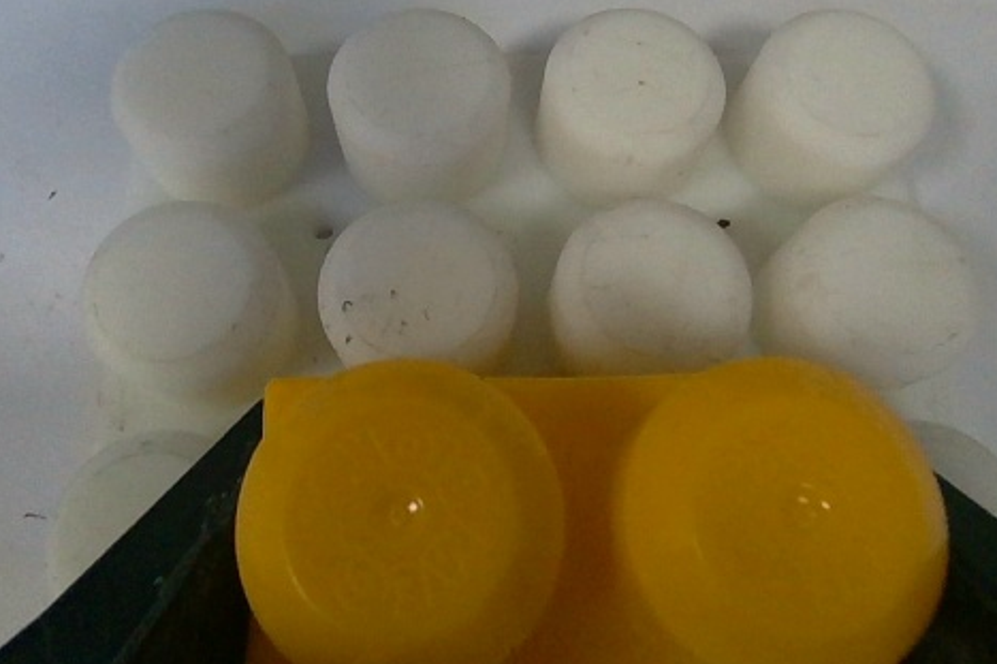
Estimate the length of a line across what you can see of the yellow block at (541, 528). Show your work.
Actual span ≈ 5.4 cm
Endpoints: (237, 530), (944, 526)
Span in the image = √((944 - 237)² + (530 - 526)²) = 707 px
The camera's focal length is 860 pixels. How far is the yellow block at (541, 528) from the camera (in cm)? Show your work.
Distance from the camera = focal length · actual span / span in the image = 860 · 5.4 / 707 = 6.6 cm
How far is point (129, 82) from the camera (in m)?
0.11
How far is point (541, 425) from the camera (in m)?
0.07
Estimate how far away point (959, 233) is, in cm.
13.4
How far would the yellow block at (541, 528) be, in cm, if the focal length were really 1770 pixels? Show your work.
Distance from the camera = focal length · actual span / span in the image = 1770 · 5.4 / 707 = 13.5 cm
